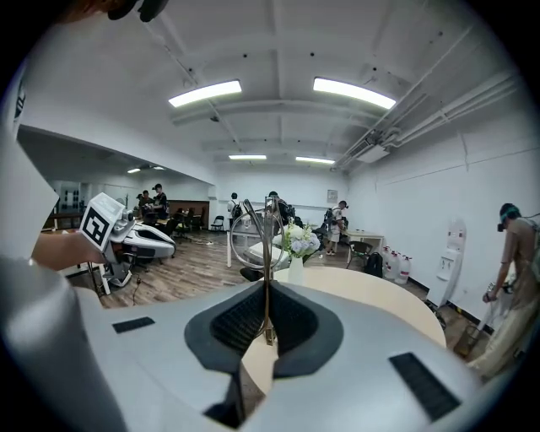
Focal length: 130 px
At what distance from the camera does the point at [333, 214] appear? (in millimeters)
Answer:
3127
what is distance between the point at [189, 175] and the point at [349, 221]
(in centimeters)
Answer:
591.0
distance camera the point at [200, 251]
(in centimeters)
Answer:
285.0
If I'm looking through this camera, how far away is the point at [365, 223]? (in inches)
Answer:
136.4
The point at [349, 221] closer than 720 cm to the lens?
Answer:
yes
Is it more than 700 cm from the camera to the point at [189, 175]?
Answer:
no
